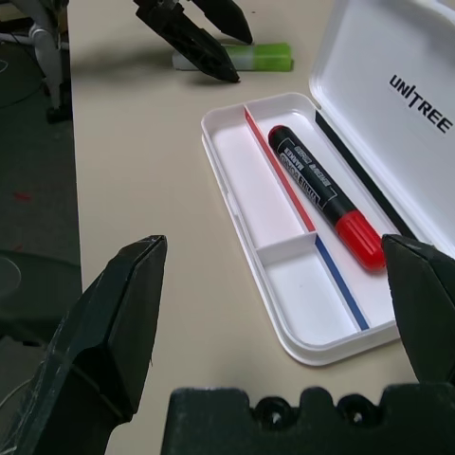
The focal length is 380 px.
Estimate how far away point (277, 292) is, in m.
0.191
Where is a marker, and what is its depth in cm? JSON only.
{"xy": [357, 234], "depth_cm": 19.8}
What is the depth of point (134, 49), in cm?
37.7
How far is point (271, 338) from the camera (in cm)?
17.8
